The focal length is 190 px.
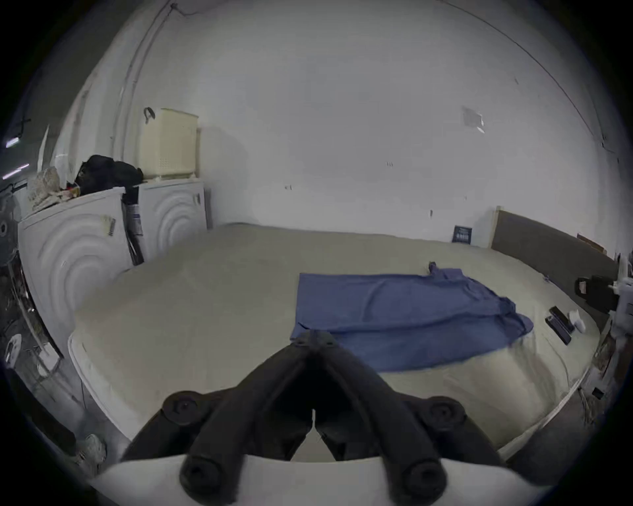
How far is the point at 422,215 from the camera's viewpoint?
44.30 inches

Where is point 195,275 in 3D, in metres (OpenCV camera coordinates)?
(-0.394, 0.070, 0.521)

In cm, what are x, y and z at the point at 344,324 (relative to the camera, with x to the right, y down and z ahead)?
(5.8, 15.0, 37.3)

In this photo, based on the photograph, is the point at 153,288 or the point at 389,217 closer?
the point at 153,288

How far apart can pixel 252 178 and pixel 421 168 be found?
1136mm

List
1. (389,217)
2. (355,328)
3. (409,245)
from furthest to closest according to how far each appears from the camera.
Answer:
(389,217), (409,245), (355,328)

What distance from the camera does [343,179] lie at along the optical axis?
3.640 ft

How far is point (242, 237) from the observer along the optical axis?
3.019 ft

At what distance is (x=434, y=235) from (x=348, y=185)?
0.700 metres

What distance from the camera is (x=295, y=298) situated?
456 mm

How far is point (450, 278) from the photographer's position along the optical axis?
1.779ft

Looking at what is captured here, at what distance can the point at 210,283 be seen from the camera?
1.606 ft

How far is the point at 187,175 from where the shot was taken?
3.439 feet

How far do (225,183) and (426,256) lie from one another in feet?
4.478

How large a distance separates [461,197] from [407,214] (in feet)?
1.523

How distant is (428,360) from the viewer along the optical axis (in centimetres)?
27.0

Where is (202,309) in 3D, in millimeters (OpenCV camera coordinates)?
(-273, 134, 381)

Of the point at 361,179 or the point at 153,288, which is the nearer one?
the point at 153,288

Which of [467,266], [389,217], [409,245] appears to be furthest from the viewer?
[389,217]

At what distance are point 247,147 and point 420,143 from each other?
3.792ft

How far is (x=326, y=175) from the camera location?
1.115 meters

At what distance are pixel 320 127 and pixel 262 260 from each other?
91.6 centimetres
